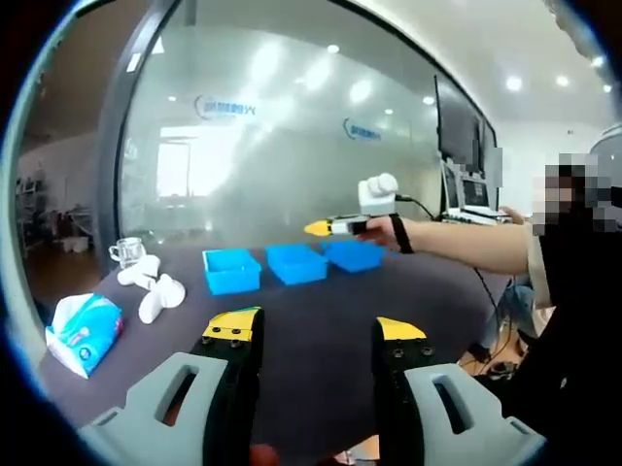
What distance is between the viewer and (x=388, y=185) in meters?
0.340

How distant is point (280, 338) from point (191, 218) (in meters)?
0.567

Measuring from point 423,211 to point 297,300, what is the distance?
1193mm

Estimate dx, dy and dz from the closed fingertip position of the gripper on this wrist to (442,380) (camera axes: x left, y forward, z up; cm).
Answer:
(-4.9, -7.6, -0.7)

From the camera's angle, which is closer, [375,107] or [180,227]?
[180,227]

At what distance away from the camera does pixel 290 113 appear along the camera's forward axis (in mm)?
741

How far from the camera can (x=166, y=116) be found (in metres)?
0.512

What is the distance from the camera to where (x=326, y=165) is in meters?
0.860

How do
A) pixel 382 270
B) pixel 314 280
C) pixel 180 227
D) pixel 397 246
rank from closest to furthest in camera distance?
pixel 397 246, pixel 314 280, pixel 382 270, pixel 180 227

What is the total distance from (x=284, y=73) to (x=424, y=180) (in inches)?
42.23

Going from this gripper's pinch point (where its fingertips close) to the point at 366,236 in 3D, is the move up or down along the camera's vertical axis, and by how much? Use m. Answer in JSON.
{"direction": "up", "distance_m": 0.026}

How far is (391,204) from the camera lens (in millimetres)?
348

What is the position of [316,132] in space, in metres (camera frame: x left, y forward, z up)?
(0.003, 0.813, 0.387)

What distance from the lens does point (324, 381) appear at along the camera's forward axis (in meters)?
0.185

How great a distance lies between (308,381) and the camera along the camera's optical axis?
18.5 centimetres

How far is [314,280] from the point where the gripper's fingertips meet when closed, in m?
0.368

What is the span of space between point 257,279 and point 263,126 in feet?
1.870

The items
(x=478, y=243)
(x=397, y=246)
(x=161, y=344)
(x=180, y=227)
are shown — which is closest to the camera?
(x=161, y=344)

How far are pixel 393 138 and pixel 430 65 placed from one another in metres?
1.080

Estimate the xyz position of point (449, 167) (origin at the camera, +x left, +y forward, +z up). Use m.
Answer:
(-0.657, 0.843, 0.281)

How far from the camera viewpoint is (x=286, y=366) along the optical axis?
207mm

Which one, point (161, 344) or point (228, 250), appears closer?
point (161, 344)

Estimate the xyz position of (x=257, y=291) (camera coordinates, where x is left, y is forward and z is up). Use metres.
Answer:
(0.126, 0.406, -0.143)

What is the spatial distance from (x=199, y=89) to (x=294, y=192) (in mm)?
570

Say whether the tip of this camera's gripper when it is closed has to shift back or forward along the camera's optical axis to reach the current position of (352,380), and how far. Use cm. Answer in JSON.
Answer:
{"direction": "forward", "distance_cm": 6.1}

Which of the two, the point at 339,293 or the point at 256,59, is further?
the point at 256,59

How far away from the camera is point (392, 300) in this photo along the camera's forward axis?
38.1 cm
